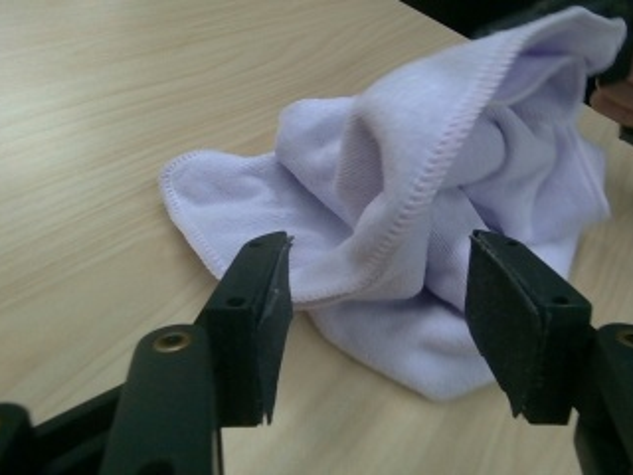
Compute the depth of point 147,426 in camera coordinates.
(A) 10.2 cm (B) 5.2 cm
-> B
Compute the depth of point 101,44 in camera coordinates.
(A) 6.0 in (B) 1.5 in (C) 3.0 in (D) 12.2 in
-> D
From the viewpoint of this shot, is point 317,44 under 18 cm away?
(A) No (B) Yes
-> A
